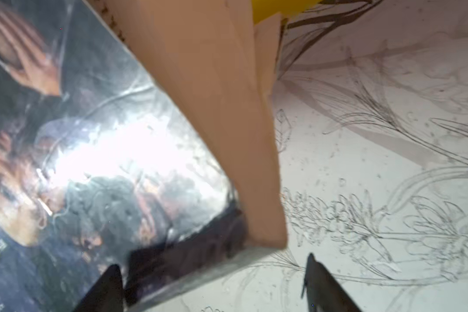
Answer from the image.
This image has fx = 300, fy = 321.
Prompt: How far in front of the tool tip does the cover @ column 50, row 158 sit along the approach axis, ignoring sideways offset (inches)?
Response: 1.0 in

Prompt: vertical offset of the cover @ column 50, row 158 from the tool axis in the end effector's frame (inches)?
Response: 1.1 in up

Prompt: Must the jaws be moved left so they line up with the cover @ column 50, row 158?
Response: yes

